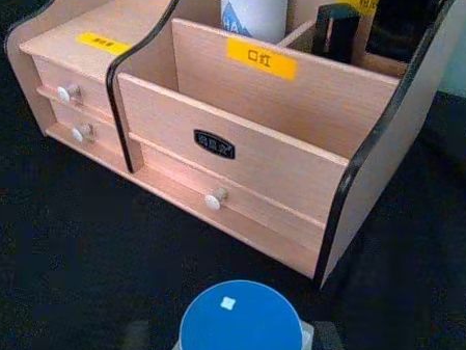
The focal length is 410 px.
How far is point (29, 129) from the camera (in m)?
0.380
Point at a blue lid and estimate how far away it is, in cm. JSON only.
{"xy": [241, 329], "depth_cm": 16.8}
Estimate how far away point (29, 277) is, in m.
0.269
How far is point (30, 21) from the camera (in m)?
0.314
